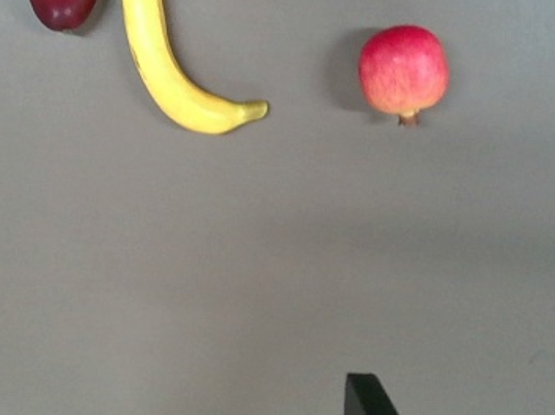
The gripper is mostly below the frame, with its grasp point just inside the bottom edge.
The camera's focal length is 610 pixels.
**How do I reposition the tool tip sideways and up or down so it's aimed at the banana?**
Lining up the fingers on the banana means moving them 0.3 centimetres to the right and 8.7 centimetres up.

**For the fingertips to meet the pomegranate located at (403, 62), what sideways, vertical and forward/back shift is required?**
Seen from the gripper's frame, the fingertips reach the pomegranate located at (403, 62) by moving 17.5 centimetres to the right, 12.5 centimetres up and 35.2 centimetres forward.

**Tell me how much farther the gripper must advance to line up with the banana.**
The along-axis distance from the fingertips to the banana works out to 40.7 centimetres.

